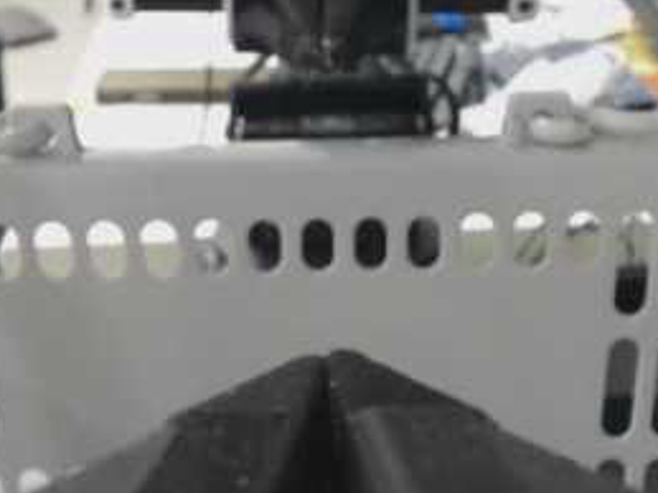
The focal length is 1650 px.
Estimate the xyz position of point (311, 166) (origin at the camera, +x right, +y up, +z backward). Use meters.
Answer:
(-0.005, 0.023, -0.470)

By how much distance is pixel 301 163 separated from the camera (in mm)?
470

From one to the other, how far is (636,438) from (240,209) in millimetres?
140

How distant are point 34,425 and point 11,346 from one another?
1.05 inches

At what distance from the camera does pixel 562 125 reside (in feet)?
1.563

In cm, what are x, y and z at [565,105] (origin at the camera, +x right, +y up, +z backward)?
(6.8, 4.0, -48.0)

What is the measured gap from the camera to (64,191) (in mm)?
469

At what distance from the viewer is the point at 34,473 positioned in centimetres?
50.1

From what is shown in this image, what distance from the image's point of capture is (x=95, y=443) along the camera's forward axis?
1.634ft

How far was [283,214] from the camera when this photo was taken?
1.559ft

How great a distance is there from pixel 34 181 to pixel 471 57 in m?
1.055

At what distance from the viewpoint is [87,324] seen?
0.484 m

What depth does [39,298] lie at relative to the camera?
481mm

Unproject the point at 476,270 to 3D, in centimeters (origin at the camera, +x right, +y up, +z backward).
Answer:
(4.3, -0.7, -48.4)

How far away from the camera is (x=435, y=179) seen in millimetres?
473
